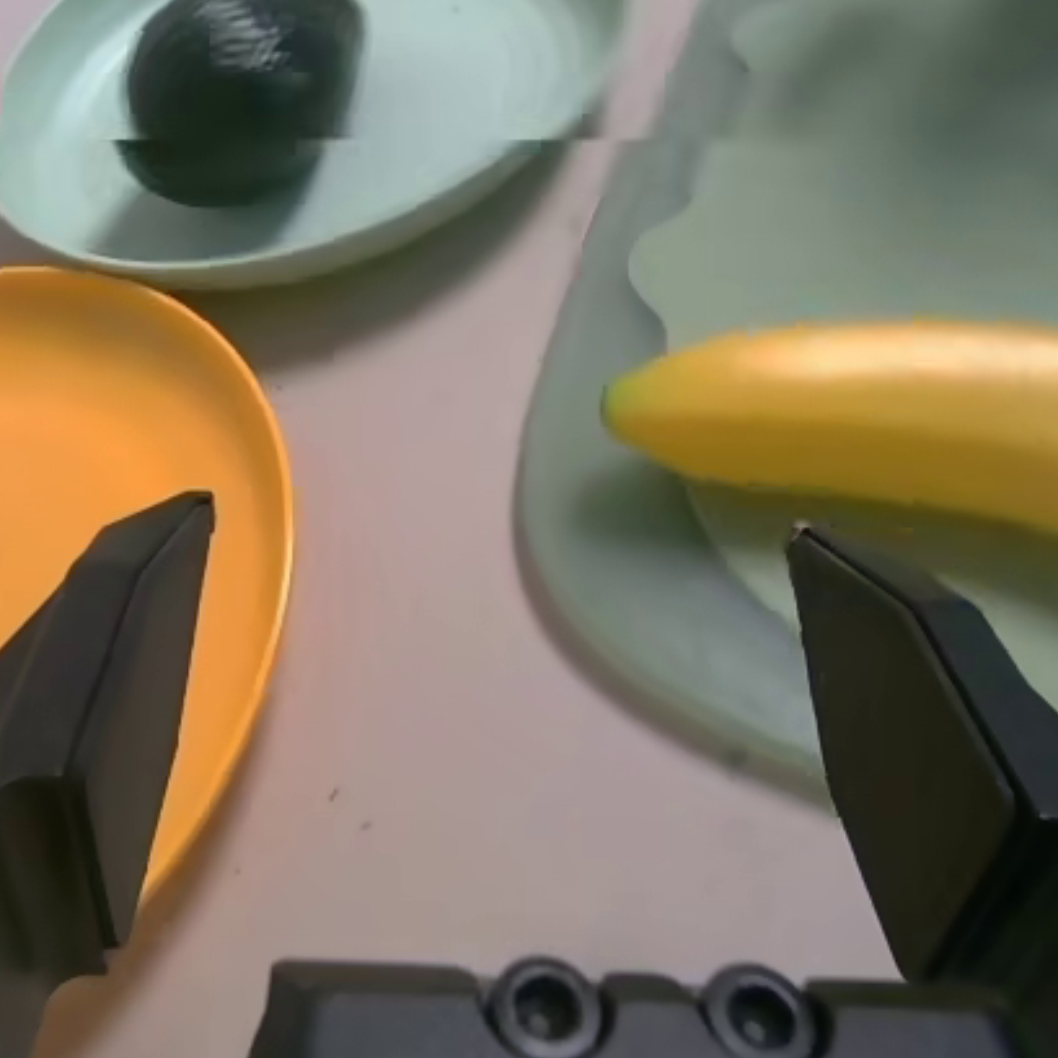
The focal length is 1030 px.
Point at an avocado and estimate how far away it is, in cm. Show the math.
Location: (247, 60)
Endpoints: (127, 72), (345, 103)
Size in pixels = sqrt((345 - 127)^2 + (103 - 72)^2) = 220 px
Actual size: about 5.8 cm
Distance from the camera = focal length * actual size / size in pixels = 1030 * 5.8 / 220 = 27.2 cm
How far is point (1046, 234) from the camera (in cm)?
23.1
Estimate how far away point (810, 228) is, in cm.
24.7
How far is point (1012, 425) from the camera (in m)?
0.167
